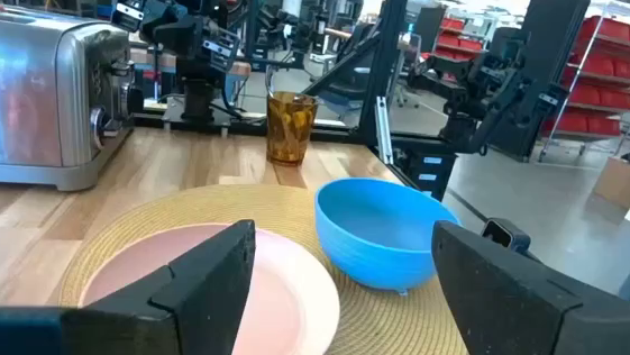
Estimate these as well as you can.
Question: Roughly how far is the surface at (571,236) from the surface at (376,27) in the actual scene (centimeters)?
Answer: 262.0

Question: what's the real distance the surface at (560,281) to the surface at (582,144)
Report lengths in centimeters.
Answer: 544.8

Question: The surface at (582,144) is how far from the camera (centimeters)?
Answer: 442.7

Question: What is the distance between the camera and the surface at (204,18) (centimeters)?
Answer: 53.6

